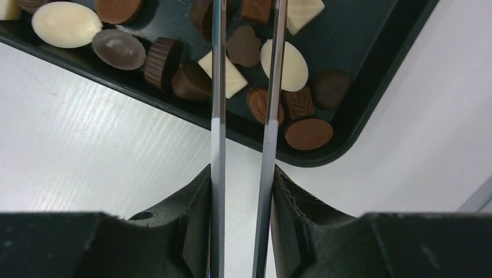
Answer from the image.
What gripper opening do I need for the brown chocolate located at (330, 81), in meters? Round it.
Probably around 0.03 meters.

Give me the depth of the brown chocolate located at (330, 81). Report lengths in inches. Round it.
Estimated at 7 inches.

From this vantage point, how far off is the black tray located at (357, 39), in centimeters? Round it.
It's roughly 19 centimeters from the lens.

